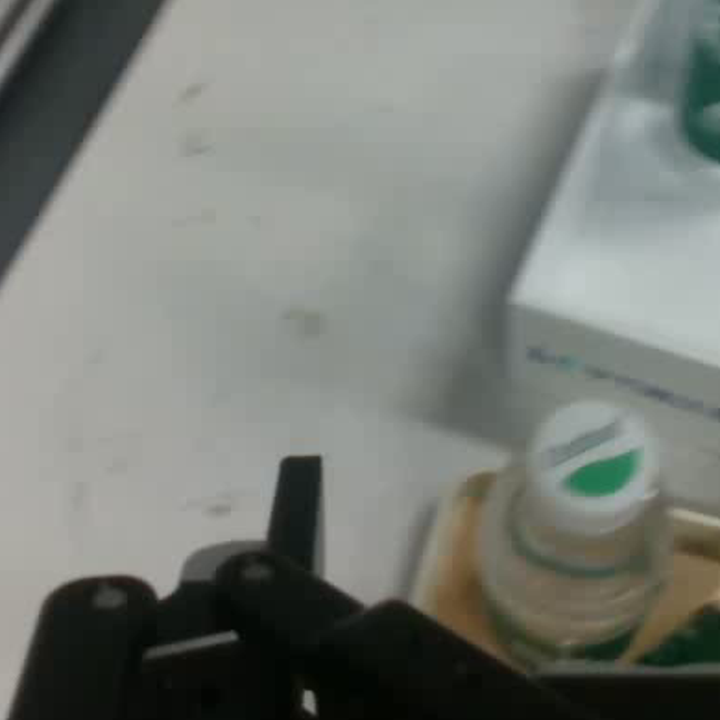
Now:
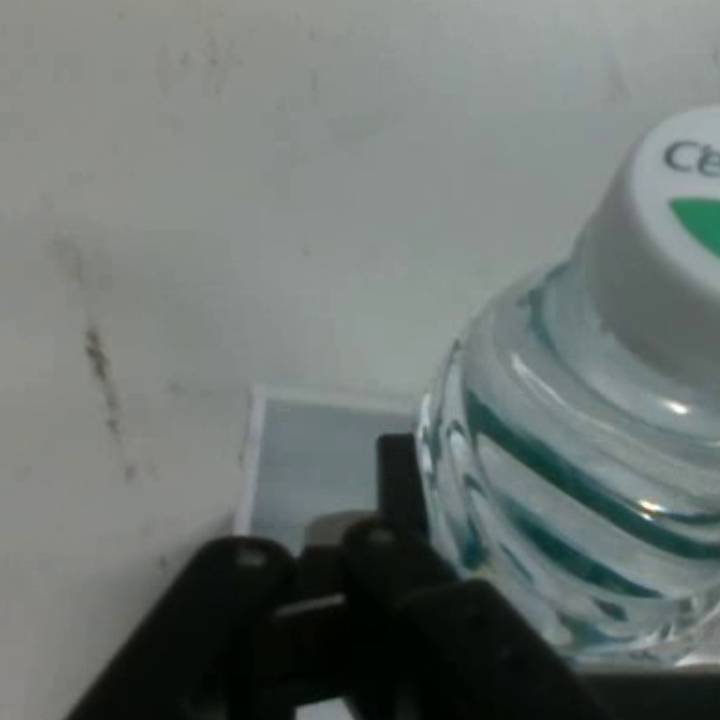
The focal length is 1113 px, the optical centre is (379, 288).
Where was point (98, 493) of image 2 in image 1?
[545, 16]
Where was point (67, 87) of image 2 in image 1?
out of view
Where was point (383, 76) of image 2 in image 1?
out of view
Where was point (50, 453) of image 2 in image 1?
out of view
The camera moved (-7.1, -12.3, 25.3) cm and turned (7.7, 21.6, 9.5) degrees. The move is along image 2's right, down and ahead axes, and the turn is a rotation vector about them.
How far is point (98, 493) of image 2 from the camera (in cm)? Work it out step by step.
Match in image 1: (545, 16)
Lens distortion: small
Corrected for the turn = (545, 16) rotated by (-7.7, -21.6, -9.5) degrees = (87, 179)
Parallax in y = 179 - 493 = -314 px
Pixels from centre = 179 - 288 = -109 px
Depth = (focal length * move down - pixels from centre * move ahead) / parallax = (1113 * (-12.3) - (-109) * 25.3) / (-314) = (-13689.9 - (-2757.7)) / (-314) = -10932.2 / (-314) = 34.8 cm
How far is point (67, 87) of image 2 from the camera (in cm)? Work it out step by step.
Match in image 1: out of view, so can't triangulate
Estimated depth ~ 44.8 cm
